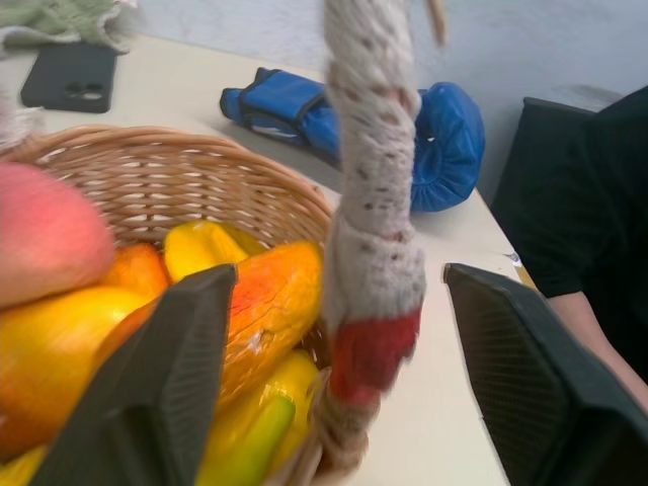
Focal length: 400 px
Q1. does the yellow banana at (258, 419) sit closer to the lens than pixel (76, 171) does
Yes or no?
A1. yes

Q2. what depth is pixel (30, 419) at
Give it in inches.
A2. Around 5.9 in.

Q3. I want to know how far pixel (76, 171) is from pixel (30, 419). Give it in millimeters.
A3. Estimated: 122 mm.

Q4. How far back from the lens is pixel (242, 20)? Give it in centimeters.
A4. Estimated at 55.2 cm.

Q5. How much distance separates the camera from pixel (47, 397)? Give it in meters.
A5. Approximately 0.149 m.

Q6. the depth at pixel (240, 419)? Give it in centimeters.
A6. Estimated at 15.3 cm.

